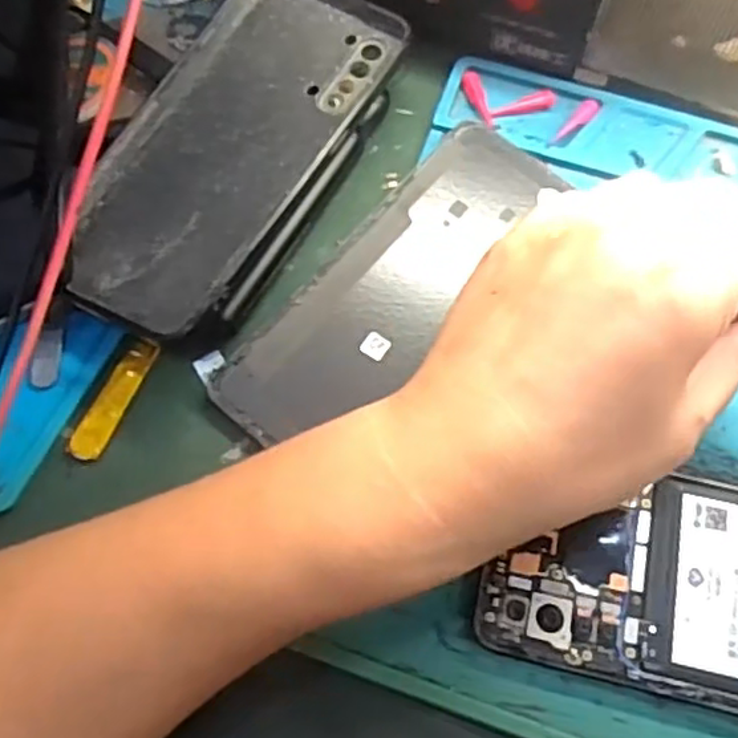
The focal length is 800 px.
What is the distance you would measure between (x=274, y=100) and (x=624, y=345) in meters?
0.181

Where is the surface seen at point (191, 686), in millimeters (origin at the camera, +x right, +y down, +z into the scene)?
(-44, 80, 208)

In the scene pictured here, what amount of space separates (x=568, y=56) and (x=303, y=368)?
0.172 metres

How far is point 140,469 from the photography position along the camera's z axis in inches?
11.03

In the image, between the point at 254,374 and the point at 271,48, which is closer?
the point at 254,374

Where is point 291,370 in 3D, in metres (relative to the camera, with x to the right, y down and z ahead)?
(-0.027, 0.000, 0.286)

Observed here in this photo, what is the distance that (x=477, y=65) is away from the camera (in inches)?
13.20

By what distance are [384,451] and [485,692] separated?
9.3 cm

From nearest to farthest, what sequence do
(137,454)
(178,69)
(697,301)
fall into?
(697,301), (137,454), (178,69)

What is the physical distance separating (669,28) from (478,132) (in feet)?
0.286

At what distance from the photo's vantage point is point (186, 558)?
20.0cm

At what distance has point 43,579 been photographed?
211mm

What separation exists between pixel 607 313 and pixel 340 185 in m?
0.153

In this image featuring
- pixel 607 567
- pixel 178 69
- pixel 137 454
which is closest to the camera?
pixel 607 567

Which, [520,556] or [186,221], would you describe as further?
[186,221]

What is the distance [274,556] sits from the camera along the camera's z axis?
0.650 ft

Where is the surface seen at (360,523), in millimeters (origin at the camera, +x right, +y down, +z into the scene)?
(-2, 38, 200)

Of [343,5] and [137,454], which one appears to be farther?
[343,5]

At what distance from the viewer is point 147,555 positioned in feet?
0.662

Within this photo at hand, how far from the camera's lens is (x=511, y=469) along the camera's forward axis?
7.92 inches

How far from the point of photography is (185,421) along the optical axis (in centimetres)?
28.5

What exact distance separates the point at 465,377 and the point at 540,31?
0.585 feet

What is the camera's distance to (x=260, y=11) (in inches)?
12.71
